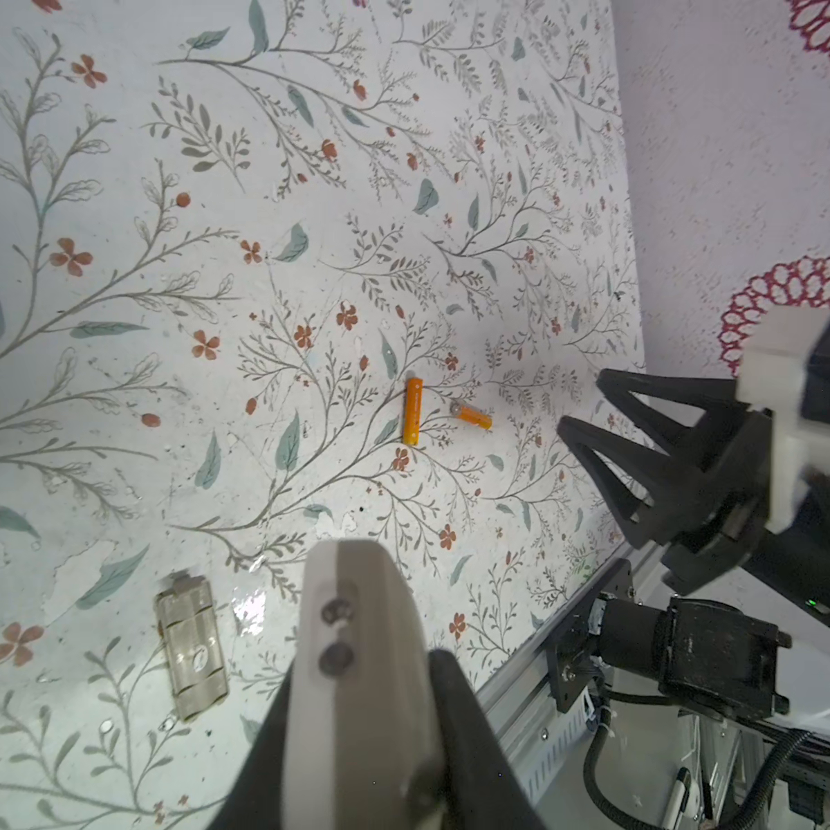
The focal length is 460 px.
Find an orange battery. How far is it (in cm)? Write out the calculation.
Pixel: (414, 382)
Opposite edges: (410, 445), (415, 378)
Size in pixels = sqrt((415 - 410)**2 + (445 - 378)**2) = 67 px
Real size ~ 4.3 cm
Depth = focal length * real size / size in pixels = 460 * 4.3 / 67 = 29.5 cm
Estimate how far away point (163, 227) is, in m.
0.215
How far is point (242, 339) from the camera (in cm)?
23.9
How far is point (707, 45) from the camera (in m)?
0.597
